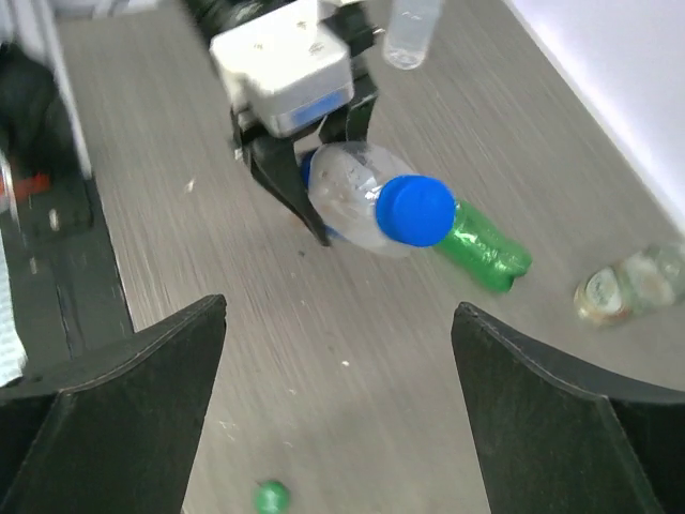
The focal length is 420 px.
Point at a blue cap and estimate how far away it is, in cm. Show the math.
Location: (417, 206)
Edge pixels: (376, 211), (455, 211)
Size in pixels = 455 - 376 = 79 px
Physical size ≈ 3.6 cm
Depth = focal length · physical size / size in pixels = 420 · 3.6 / 79 = 19.1 cm
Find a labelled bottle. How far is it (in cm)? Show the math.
Location: (645, 283)
Edge pixels: (625, 259), (643, 313)
Size in pixels = √((643 - 625)² + (313 - 259)²) = 57 px
Physical size ≈ 5.8 cm
Depth = focal length · physical size / size in pixels = 420 · 5.8 / 57 = 42.7 cm
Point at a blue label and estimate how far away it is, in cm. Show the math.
Location: (324, 106)
Edge pixels: (294, 121), (343, 96)
Size in pixels = √((343 - 294)² + (121 - 96)²) = 55 px
Physical size ≈ 2.4 cm
Depth = focal length · physical size / size in pixels = 420 · 2.4 / 55 = 18.3 cm
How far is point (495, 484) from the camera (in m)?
0.105
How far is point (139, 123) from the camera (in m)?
0.529
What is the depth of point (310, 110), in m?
0.181
